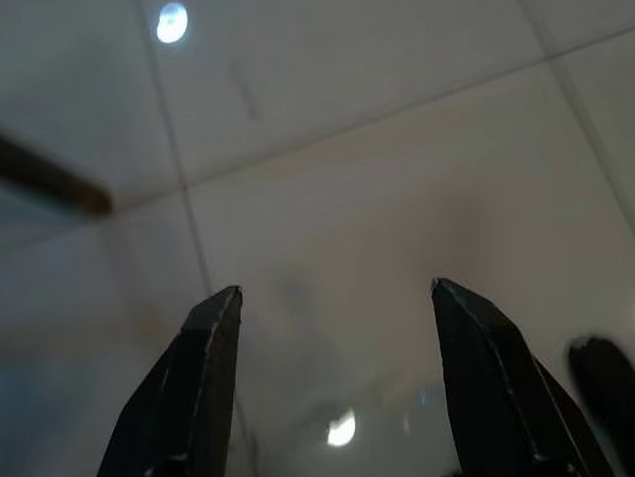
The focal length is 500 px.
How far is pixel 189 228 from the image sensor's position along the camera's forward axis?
0.811 meters

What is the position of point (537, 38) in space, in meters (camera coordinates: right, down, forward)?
(0.344, -0.313, 0.807)

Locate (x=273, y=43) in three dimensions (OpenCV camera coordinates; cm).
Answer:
(-7.3, -32.2, 84.1)

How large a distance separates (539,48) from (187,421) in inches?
34.59

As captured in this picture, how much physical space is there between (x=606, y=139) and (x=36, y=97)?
0.921 m

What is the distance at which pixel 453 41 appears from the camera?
81.7 cm

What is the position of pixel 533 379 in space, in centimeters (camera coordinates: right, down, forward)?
(3.4, 2.2, 8.1)

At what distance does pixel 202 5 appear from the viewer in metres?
0.853

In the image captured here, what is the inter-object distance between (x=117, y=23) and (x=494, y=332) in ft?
3.062

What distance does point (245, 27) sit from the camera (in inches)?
33.13

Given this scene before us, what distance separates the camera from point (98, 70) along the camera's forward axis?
33.91 inches

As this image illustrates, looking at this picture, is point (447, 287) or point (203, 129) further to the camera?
point (203, 129)

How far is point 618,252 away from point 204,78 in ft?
2.208

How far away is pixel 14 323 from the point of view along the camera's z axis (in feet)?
2.755

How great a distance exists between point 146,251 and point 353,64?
1.484ft

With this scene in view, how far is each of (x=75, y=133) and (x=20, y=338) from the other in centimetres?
35.9

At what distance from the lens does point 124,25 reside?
0.852 meters

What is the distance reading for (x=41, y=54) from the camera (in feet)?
2.878

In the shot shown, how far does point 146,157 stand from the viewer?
834 millimetres

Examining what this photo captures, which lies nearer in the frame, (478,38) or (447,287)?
(447,287)
